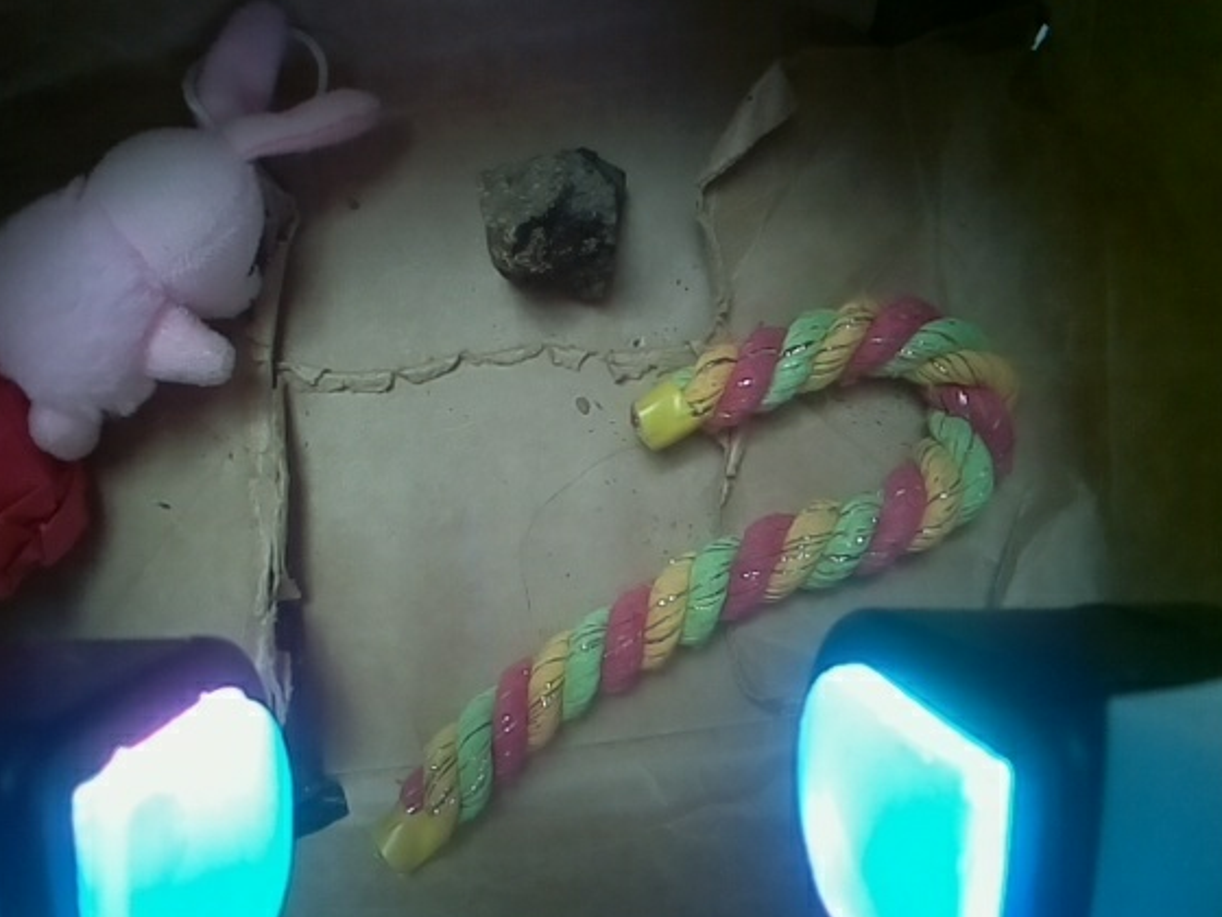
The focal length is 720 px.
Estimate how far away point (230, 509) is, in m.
0.172
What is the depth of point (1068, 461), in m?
0.149
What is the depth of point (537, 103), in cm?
17.7
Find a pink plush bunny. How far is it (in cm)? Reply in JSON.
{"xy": [97, 287], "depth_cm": 13.8}
